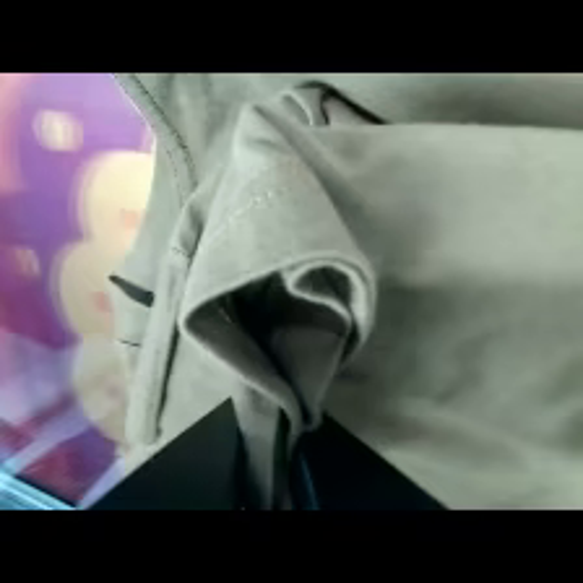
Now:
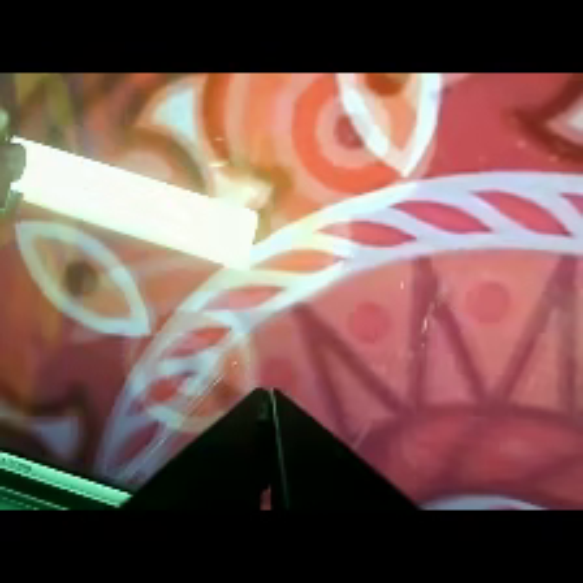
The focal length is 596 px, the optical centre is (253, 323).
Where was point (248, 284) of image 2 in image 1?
out of view
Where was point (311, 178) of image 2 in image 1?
out of view
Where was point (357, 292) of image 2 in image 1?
out of view
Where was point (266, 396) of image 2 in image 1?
on the gripper
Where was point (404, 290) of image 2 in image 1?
out of view
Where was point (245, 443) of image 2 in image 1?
on the gripper
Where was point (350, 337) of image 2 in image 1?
out of view
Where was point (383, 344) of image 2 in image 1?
out of view
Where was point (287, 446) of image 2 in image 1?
on the gripper
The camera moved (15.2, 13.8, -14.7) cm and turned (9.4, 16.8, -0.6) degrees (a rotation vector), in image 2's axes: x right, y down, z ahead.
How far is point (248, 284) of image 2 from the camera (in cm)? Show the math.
Same point in image 1: out of view, so can't triangulate
Depth ≈ 36.5 cm
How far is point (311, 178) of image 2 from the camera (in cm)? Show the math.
Same point in image 1: out of view, so can't triangulate
Depth ≈ 34.5 cm
